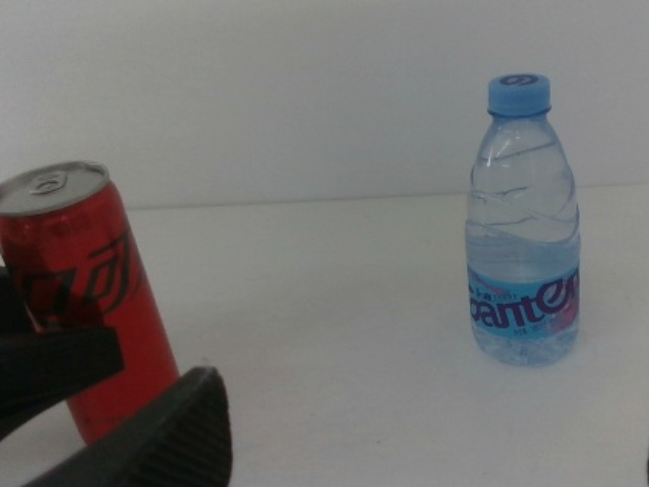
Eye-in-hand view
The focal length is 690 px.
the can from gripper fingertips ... 22.6 centimeters
